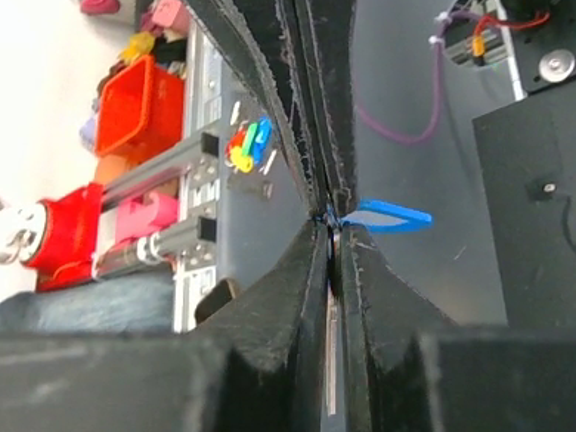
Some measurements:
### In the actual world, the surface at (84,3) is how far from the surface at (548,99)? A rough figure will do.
2505 mm.

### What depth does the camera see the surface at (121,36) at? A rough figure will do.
2733 mm.

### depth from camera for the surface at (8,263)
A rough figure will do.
936 mm.

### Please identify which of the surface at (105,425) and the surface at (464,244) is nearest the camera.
The surface at (105,425).

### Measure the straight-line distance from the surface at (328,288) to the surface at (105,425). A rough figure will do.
99 mm.

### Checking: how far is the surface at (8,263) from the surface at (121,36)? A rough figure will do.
2046 mm.

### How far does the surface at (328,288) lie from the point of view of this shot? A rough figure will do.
130 mm.

